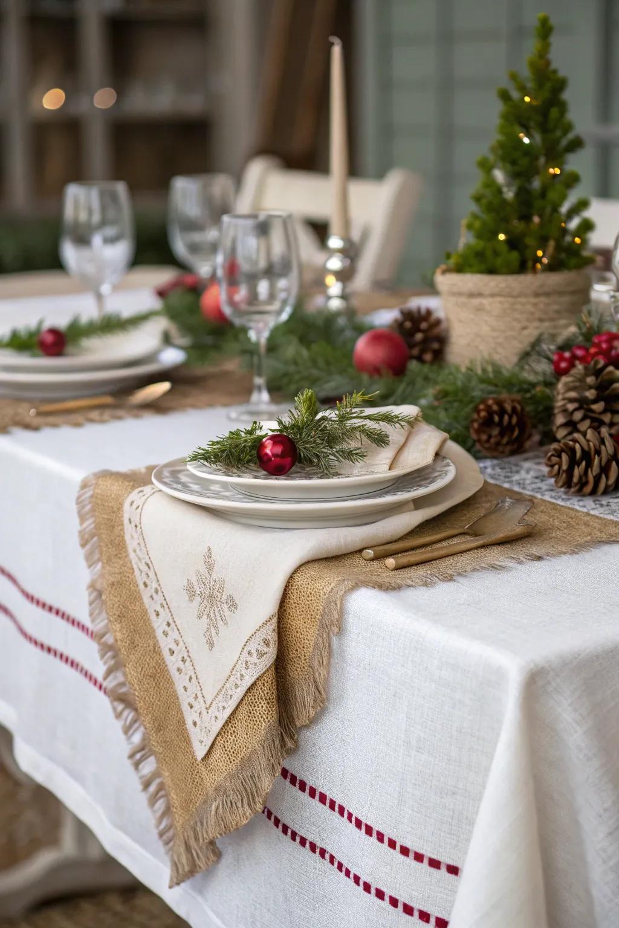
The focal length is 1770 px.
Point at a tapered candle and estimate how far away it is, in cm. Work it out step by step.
Location: (339, 142)
Edges: (337, 38), (341, 237)
Apparent span = √((341 - 337)² + (237 - 38)²) = 199 px
Real span ≈ 25.0 cm
Distance = focal length × real span / apparent span = 1770 × 25.0 / 199 = 222.4 cm
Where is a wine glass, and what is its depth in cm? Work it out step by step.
Location: (258, 290)
Edges: (258, 214), (258, 420)
Apparent span = 420 - 214 = 206 px
Real span ≈ 21.5 cm
Distance = focal length × real span / apparent span = 1770 × 21.5 / 206 = 184.7 cm
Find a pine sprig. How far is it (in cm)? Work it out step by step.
Location: (310, 434)
Edges: (187, 457), (410, 417)
Apparent span = √((410 - 187)² + (457 - 417)²) = 227 px
Real span ≈ 19.7 cm
Distance = focal length × real span / apparent span = 1770 × 19.7 / 227 = 153.6 cm
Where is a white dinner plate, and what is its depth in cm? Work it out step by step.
Location: (308, 507)
Edges: (155, 486), (453, 477)
Apparent span = √((453 - 155)² + (486 - 477)²) = 298 px
Real span ≈ 25.3 cm
Distance = focal length × real span / apparent span = 1770 × 25.3 / 298 = 150.3 cm
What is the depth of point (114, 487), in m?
1.650
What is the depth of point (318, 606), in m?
1.415
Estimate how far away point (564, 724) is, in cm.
130.5
